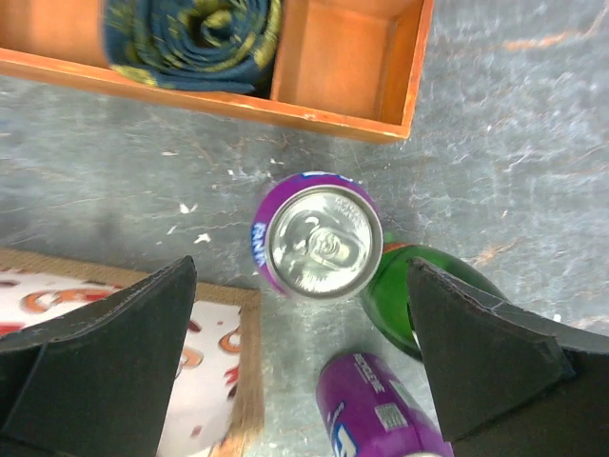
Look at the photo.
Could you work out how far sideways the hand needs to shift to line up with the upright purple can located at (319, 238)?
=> right 0.9 centimeters
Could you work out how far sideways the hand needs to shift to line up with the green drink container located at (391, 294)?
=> right 5.3 centimeters
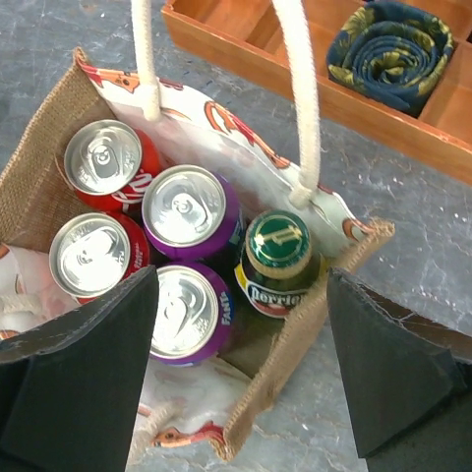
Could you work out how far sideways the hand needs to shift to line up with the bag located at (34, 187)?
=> left 13.2 centimeters
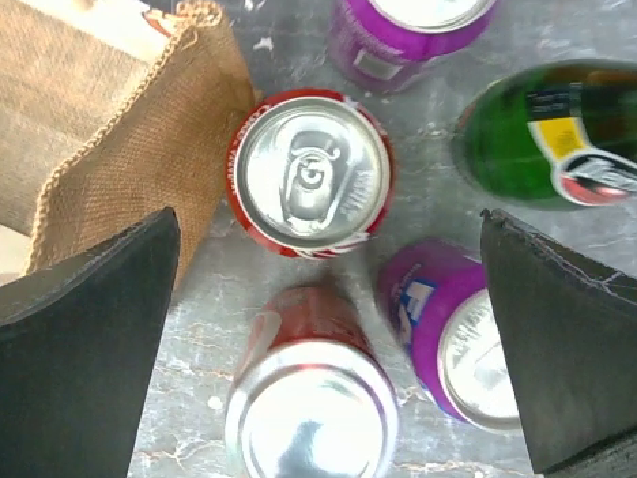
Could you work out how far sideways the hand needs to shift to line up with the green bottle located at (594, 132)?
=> right 9.0 centimeters
